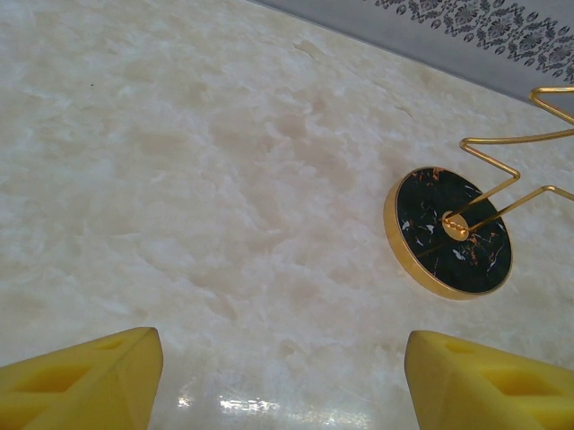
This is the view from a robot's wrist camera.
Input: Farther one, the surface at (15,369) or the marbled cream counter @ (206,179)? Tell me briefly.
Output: The farther one is the marbled cream counter @ (206,179).
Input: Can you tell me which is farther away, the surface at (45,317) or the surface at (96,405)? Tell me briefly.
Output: Looks like the surface at (45,317).
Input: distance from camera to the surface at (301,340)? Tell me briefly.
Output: Looks like 30.1 centimeters.
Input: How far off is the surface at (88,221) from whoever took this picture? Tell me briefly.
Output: Looks like 29.1 centimeters.
